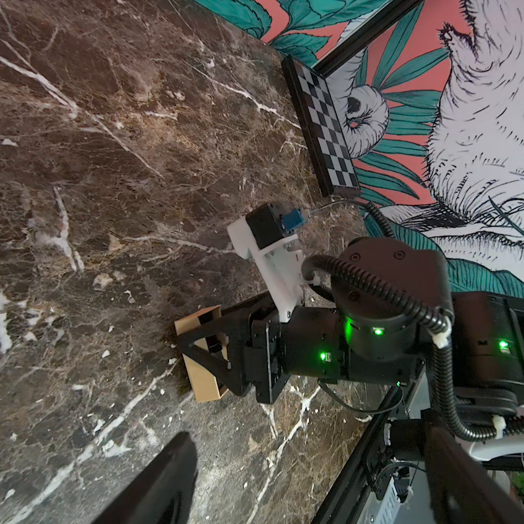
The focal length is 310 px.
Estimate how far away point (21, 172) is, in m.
0.25
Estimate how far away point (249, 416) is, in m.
0.36
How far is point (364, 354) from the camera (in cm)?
19.8
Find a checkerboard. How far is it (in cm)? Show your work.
Location: (318, 118)
Edge pixels: (303, 64), (344, 197)
Apparent size = sqrt((344 - 303)^2 + (197 - 64)^2) = 139 px
True size: about 28.1 cm
Depth = focal length * true size / apparent size = 310 * 28.1 / 139 = 62.7 cm
